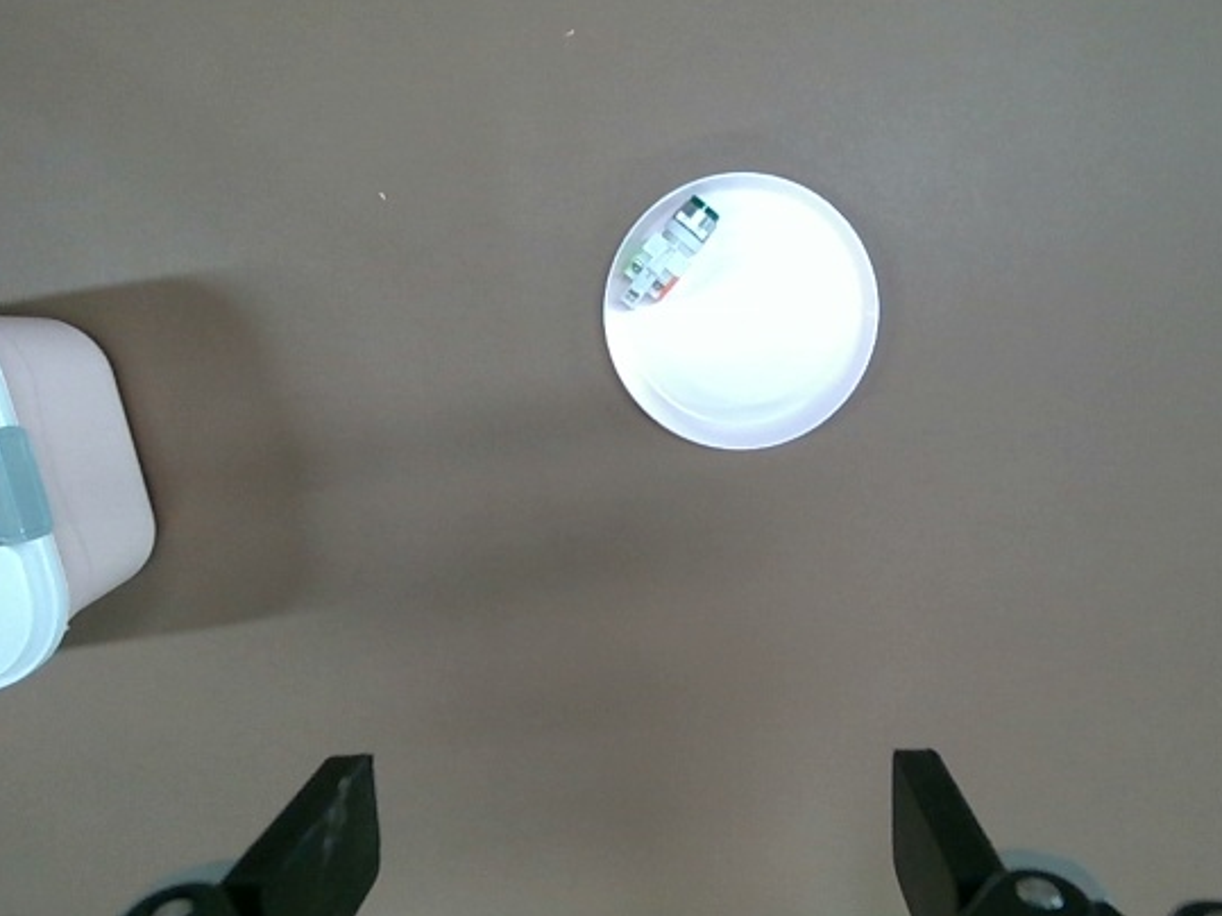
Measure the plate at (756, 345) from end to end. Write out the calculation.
Actual size ~ 18.4 cm
Edges: (741, 173), (741, 447)
Size in the image = 447 - 173 = 274 px
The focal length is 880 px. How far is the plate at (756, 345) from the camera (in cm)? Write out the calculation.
Depth = focal length * actual size / size in the image = 880 * 18.4 / 274 = 59.1 cm
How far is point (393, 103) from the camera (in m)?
0.59
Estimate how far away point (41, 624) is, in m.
0.50
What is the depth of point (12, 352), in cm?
51.3
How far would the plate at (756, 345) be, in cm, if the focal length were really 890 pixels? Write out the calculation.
Depth = focal length * actual size / size in the image = 890 * 18.4 / 274 = 59.8 cm
